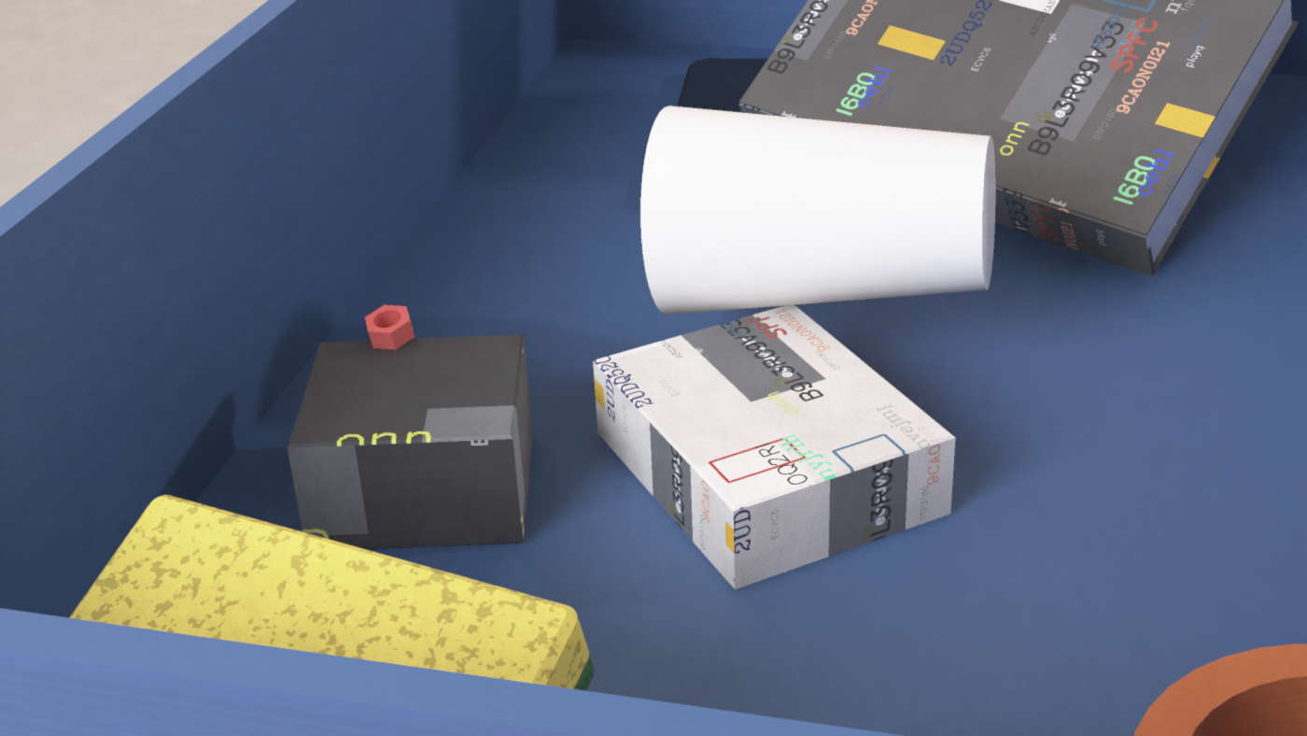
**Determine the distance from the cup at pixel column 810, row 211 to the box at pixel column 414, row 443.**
~13.8 centimeters

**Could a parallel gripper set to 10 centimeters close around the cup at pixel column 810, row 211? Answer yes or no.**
yes

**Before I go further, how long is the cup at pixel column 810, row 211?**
~10.7 centimeters

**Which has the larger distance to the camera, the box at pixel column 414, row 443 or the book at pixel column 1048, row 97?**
the book

